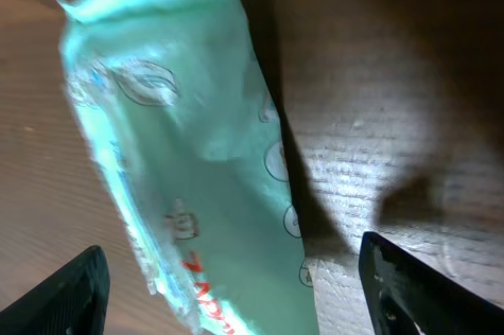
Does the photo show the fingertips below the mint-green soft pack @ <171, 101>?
Yes.
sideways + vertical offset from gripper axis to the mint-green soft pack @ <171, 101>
The sideways and vertical offset from the gripper's axis to the mint-green soft pack @ <171, 101> is 1 cm to the left and 4 cm up.
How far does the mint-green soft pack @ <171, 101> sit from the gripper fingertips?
The distance from the fingertips to the mint-green soft pack @ <171, 101> is 5 cm.
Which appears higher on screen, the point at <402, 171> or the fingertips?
In the photo, the point at <402, 171> appears higher than the fingertips.
